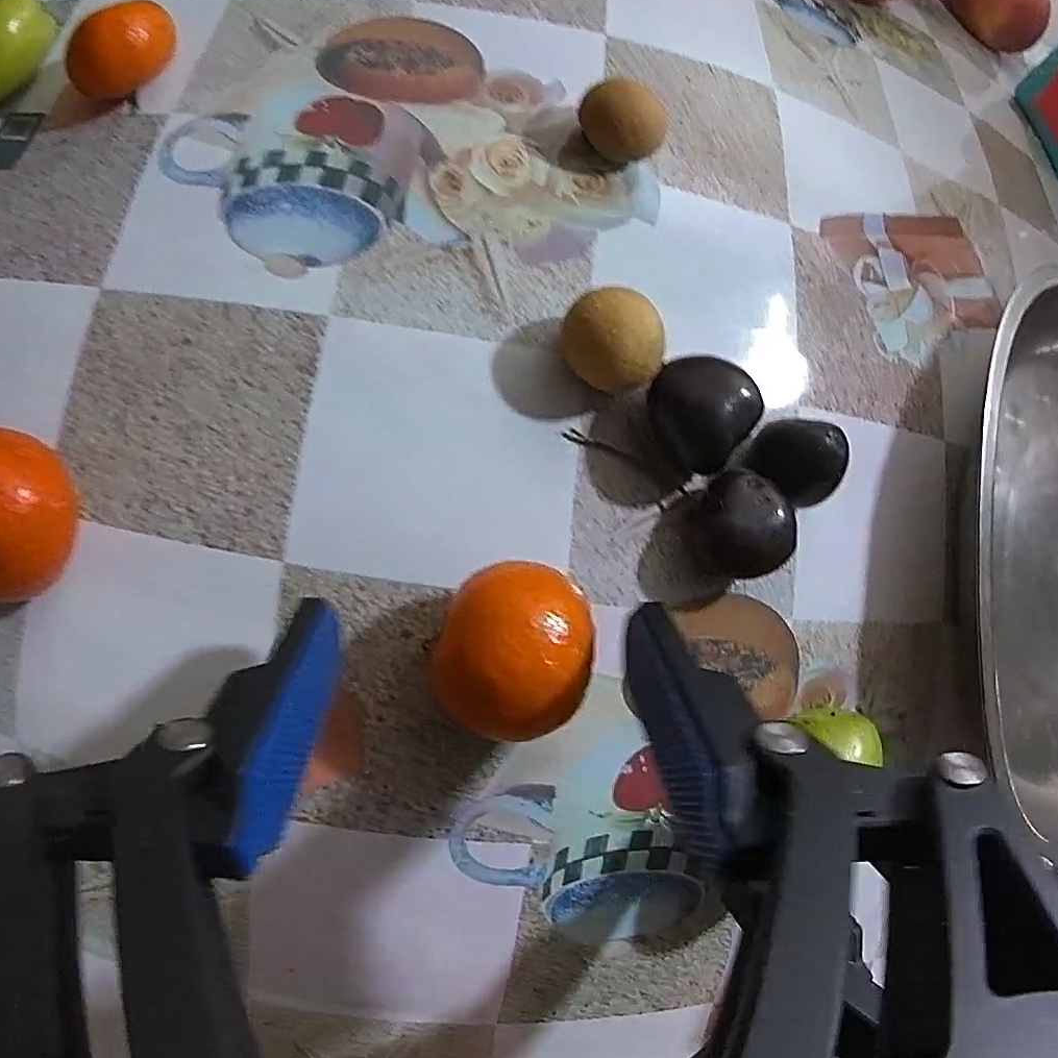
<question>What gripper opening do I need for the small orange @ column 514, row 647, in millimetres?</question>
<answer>30 millimetres</answer>
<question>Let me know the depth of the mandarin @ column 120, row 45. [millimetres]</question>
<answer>138 millimetres</answer>
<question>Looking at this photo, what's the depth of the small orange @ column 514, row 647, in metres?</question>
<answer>0.113 metres</answer>
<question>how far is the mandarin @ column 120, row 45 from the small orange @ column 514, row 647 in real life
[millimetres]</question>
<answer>190 millimetres</answer>
